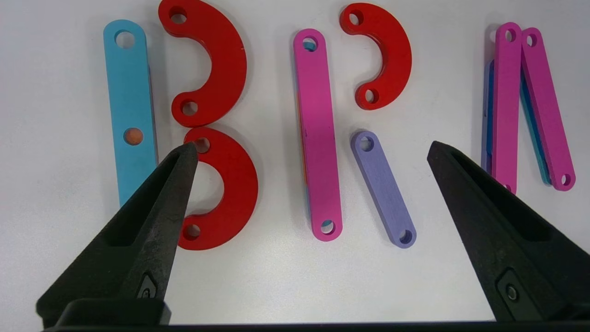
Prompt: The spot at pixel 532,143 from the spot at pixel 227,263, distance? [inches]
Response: around 10.0 inches

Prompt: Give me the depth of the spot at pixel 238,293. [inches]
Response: around 7.4 inches

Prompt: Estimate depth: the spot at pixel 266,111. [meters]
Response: around 0.186 meters

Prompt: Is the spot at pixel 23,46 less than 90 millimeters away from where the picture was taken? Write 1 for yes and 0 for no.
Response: 0

